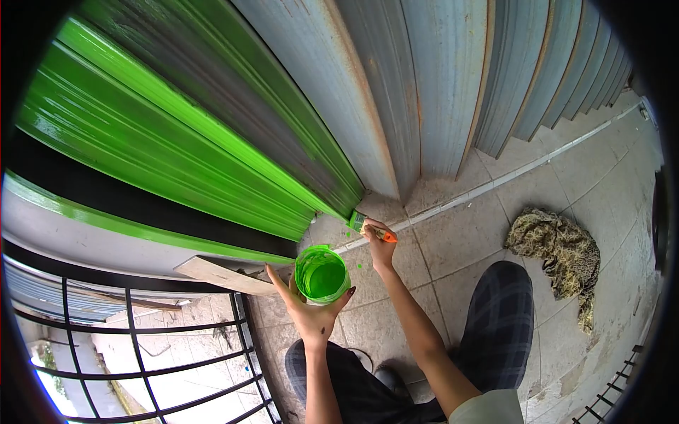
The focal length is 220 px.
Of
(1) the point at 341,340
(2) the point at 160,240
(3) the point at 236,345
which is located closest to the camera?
(2) the point at 160,240

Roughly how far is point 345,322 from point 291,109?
574 millimetres

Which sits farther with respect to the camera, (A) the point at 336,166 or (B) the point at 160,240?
(A) the point at 336,166

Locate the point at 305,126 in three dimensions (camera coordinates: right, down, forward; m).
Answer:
(-0.048, -0.141, 0.306)

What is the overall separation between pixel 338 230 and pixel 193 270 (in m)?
0.42

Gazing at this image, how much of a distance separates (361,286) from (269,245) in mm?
300

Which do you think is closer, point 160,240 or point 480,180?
point 160,240

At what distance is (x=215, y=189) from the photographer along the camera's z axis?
0.33 m

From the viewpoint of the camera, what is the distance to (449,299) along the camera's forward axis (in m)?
0.52

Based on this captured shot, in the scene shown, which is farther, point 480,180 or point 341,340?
point 341,340

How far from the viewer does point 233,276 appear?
517 millimetres

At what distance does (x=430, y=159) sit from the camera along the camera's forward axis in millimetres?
490

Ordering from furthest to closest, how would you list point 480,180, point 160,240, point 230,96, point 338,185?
point 480,180
point 338,185
point 160,240
point 230,96

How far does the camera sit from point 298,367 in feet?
1.04

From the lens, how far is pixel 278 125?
26.4 centimetres

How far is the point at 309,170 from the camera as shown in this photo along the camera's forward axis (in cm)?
36.1

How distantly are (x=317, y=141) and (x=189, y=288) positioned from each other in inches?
22.93

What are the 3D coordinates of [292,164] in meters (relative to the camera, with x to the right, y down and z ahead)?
(-0.068, -0.083, 0.320)

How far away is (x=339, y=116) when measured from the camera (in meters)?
0.30

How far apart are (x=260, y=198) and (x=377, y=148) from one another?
25.6cm

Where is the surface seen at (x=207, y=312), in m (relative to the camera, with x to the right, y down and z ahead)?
(-0.571, 0.410, 0.774)

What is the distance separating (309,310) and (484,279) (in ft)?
1.03

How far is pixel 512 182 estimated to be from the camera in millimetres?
506
